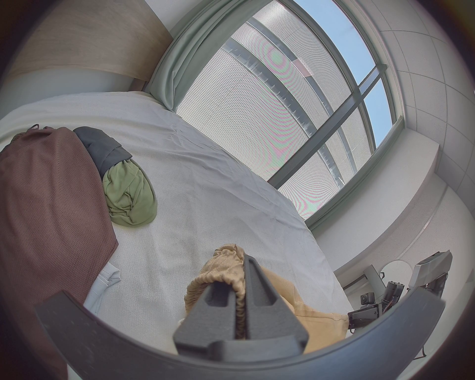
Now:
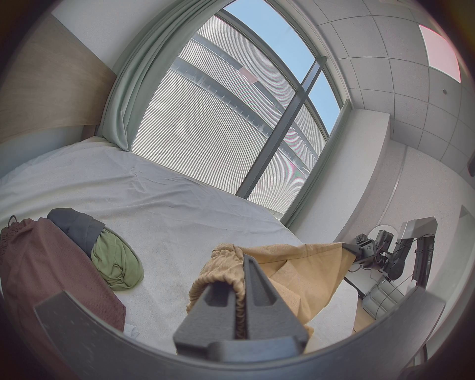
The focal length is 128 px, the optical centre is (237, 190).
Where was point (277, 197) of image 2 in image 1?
[305, 199]
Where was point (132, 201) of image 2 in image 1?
[166, 149]
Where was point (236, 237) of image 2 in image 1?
[261, 218]
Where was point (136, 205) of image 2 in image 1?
[170, 153]
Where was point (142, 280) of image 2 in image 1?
[150, 221]
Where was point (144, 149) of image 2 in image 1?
[188, 116]
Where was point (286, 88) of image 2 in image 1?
[341, 88]
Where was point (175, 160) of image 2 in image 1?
[216, 131]
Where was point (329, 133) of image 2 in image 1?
[377, 146]
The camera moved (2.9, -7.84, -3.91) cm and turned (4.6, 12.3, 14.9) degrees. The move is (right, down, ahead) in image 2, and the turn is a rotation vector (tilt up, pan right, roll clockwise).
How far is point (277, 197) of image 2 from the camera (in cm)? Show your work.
Same point in image 1: (305, 199)
Lens distortion: too large to triangulate
Estimated depth ≈ 185.9 cm
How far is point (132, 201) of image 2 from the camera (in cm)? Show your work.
Same point in image 1: (166, 149)
Lens distortion: too large to triangulate
Estimated depth ≈ 39.8 cm
